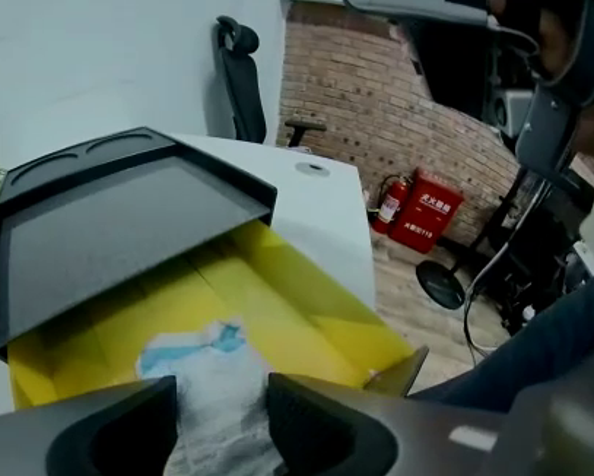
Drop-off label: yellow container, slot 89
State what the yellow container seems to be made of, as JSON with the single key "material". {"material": "plastic"}
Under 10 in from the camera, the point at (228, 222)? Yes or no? Yes.
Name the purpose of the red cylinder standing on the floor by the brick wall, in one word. Firefighting
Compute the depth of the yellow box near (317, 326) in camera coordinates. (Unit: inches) 5.9
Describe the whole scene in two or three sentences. A gripper holds a crumpled white-and-blue item in front of an open yellow container with a dark grey tray-like piece over part of it, on a white table. Behind the table are a black office chair, a brick-patterned wall, and a fire extinguisher beside a red box on a wood-look floor. Some dark equipment with cables is on the right.
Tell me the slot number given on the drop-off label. The slot number is 89.
